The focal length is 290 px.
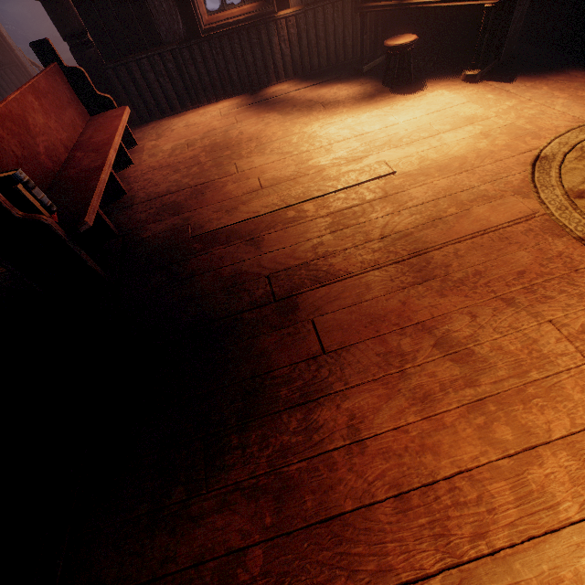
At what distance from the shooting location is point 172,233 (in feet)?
9.09

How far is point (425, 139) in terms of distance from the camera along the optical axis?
303 cm

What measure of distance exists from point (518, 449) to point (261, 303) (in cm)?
154

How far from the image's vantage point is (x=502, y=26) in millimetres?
3582

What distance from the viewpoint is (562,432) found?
127 cm

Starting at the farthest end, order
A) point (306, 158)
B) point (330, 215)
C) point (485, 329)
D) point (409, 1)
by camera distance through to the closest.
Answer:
point (409, 1) → point (306, 158) → point (330, 215) → point (485, 329)

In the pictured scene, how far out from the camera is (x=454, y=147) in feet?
9.29

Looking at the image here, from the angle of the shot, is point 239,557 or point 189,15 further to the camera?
point 189,15

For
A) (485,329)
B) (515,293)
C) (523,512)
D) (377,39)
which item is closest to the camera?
(523,512)

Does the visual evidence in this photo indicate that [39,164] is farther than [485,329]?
Yes

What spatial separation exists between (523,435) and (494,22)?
4711mm

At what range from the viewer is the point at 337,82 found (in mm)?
4562

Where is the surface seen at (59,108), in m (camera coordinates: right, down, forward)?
(-2.60, -2.06, 3.27)

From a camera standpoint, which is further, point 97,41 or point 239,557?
point 97,41

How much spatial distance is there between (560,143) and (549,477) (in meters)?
2.77

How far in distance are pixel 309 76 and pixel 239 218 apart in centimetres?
389

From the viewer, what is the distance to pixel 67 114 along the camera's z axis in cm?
338

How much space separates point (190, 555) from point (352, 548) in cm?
68

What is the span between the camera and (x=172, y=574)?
3.97 ft

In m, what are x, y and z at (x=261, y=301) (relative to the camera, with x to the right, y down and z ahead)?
(-0.21, 0.06, 2.05)

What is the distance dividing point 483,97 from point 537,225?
2293 millimetres

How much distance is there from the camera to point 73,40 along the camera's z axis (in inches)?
163

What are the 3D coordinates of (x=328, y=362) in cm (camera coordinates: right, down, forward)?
(21, 40, 167)
